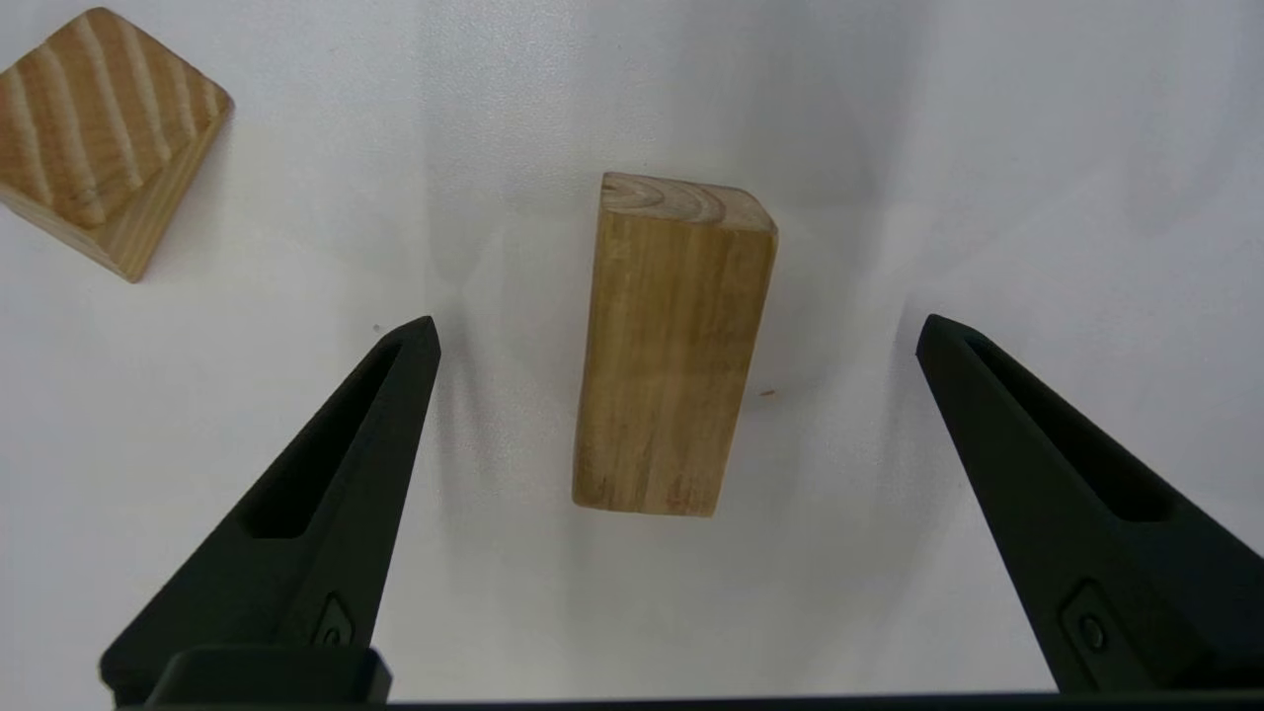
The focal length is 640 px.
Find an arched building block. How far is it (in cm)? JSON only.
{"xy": [672, 347], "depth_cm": 11.0}
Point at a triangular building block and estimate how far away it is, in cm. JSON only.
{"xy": [100, 138], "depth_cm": 10.9}
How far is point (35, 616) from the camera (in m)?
0.18
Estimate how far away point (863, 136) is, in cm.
12.3
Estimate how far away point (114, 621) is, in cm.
18.5
